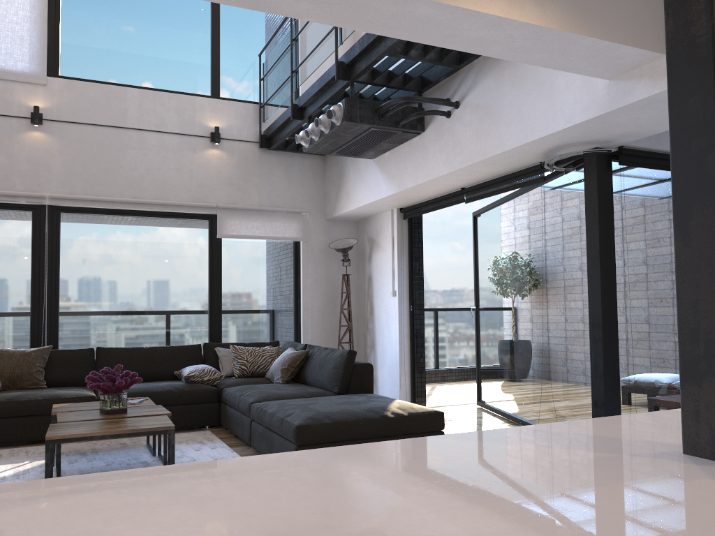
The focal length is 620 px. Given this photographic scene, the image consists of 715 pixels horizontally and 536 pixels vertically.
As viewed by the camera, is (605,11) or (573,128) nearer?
(605,11)

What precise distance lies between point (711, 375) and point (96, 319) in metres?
5.99

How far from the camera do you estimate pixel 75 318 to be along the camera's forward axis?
606cm

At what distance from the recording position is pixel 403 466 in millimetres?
1073

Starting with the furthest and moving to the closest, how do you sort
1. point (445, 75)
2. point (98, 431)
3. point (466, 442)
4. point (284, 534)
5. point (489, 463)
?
point (445, 75)
point (98, 431)
point (466, 442)
point (489, 463)
point (284, 534)

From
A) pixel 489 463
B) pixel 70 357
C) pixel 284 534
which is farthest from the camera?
pixel 70 357

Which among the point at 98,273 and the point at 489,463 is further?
the point at 98,273

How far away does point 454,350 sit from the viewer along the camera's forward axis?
908 cm

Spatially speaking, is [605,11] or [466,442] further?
[605,11]

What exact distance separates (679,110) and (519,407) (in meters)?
4.63

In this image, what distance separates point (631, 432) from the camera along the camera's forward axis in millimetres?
1347

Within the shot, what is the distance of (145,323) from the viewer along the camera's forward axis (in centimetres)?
633

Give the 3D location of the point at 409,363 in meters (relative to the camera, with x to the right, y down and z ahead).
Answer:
(0.53, 0.88, 6.37)

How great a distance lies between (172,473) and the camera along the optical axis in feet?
3.43

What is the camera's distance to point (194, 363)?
5.91m

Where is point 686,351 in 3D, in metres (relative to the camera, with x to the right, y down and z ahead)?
(0.60, 0.14, 1.14)

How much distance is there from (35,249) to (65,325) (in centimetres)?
78

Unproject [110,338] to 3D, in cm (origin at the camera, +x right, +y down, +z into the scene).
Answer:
(-247, 61, 618)

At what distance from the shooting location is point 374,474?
1025 millimetres

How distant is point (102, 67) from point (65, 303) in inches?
95.0

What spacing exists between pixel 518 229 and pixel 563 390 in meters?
1.52

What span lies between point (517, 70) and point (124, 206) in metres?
4.07

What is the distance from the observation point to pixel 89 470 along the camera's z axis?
12.8 ft
